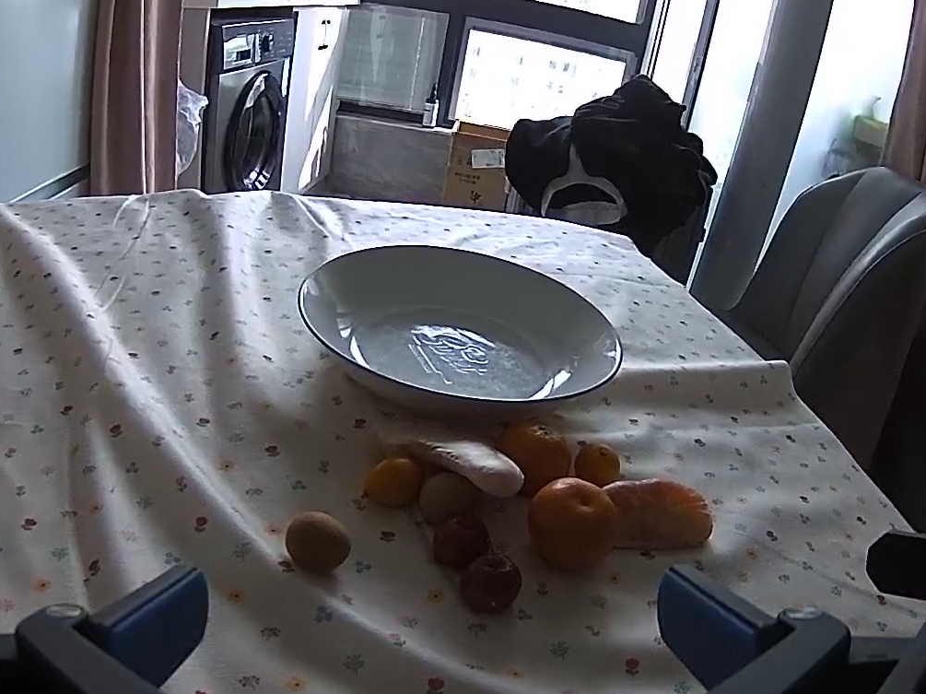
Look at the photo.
<question>Give me the width of the large orange located at <573, 518>, please.</question>
<answer>Somewhere near 41 millimetres.</answer>
<question>distance camera the white bowl</question>
<answer>476 millimetres or so.</answer>
<question>how far between the white bowl located at <430, 327> and the large orange located at <573, 518></question>
<answer>About 215 millimetres apart.</answer>
